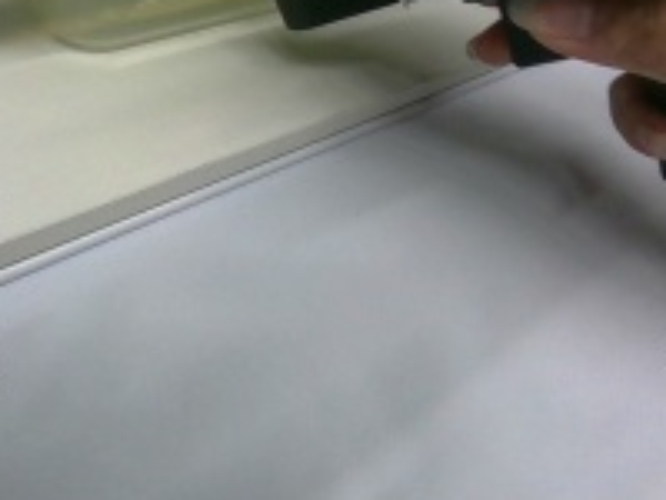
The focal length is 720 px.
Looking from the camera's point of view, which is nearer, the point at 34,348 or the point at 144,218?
the point at 34,348

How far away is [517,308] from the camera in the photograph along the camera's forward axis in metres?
0.217

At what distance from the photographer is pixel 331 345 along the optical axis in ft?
0.617

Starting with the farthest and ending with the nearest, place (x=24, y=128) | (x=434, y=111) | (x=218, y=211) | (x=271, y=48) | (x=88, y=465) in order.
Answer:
(x=434, y=111) → (x=271, y=48) → (x=218, y=211) → (x=24, y=128) → (x=88, y=465)

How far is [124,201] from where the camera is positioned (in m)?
0.183

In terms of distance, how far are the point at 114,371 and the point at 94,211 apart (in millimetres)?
41

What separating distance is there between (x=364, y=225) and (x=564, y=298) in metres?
0.064

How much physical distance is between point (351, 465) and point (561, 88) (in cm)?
20.8

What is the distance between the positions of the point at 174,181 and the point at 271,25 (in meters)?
0.091

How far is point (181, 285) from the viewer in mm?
186

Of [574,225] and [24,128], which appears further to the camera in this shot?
[574,225]

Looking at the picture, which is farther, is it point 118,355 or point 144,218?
point 144,218

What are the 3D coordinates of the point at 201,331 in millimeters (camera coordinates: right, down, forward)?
(-33, 20, 178)

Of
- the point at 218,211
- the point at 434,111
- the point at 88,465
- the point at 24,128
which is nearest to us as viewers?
the point at 88,465

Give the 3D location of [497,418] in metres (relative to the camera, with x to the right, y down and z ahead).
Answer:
(0.041, 0.042, 0.189)

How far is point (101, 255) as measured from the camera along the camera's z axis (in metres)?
0.184

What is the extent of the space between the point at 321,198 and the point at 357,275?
0.030 meters

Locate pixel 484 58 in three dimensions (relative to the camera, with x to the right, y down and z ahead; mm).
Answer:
(48, -61, 231)

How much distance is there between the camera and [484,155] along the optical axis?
0.264m

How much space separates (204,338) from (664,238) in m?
0.170

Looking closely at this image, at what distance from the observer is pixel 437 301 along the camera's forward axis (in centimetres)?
20.9

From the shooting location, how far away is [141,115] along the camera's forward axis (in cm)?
20.3

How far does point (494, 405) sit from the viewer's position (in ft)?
0.628
